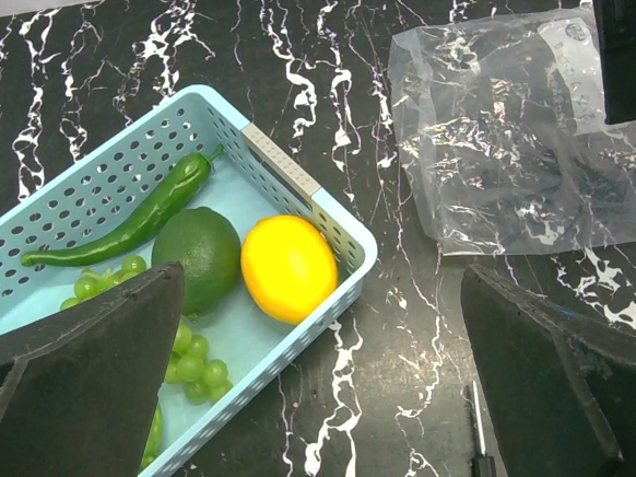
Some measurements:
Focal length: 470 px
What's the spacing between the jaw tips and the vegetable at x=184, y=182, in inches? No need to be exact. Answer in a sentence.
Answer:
The straight-line distance between the gripper tips and the vegetable at x=184, y=182 is 11 in.
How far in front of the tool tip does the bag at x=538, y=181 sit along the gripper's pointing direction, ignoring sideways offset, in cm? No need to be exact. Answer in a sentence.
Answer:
The approach-axis offset between the TCP and the bag at x=538, y=181 is 21 cm.
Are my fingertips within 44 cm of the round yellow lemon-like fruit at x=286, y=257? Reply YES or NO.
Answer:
YES.
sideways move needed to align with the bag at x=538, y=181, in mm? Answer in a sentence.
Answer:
In the left-right direction, the bag at x=538, y=181 is displaced from the claw by 187 mm to the right.
